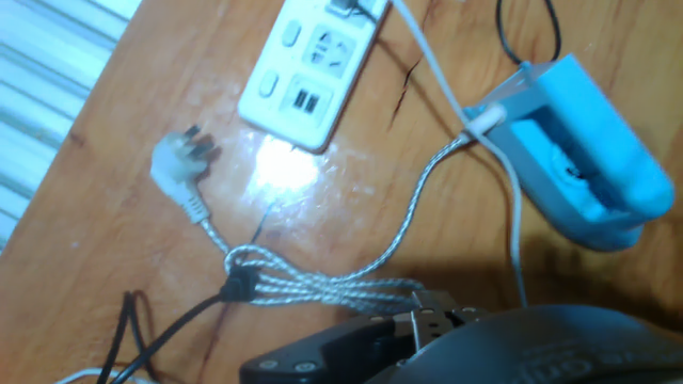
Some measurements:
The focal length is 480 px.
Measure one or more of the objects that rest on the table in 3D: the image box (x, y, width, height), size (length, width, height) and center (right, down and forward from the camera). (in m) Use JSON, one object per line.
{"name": "blue plastic device", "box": [465, 54, 209, 197], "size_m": [0.150, 0.056, 0.092], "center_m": [0.165, -0.020, 0.350]}
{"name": "white power plug", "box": [150, 126, 63, 98], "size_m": [0.069, 0.043, 0.035], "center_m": [-0.120, -0.014, 0.369]}

